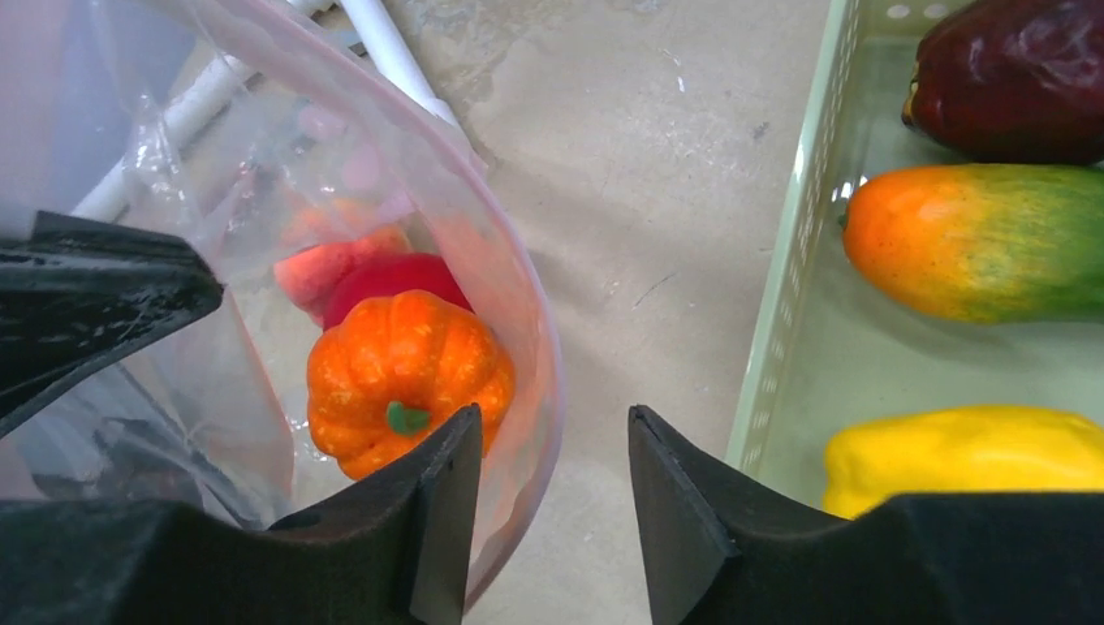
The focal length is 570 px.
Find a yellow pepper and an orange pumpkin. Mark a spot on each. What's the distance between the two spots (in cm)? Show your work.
Yellow pepper: at (971, 448), depth ~ 18.7 cm
Orange pumpkin: at (408, 363), depth ~ 20.1 cm
Gap across the image ~ 19.4 cm
Depth gap = 20.1 - 18.7 = 1.4 cm
Total distance = sqrt(gap across the image**2 + depth gap**2) = sqrt(19.4**2 + 1.4**2) = 19.5 cm
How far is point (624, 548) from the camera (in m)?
0.29
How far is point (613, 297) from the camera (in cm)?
31.3
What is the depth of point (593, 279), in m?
0.32
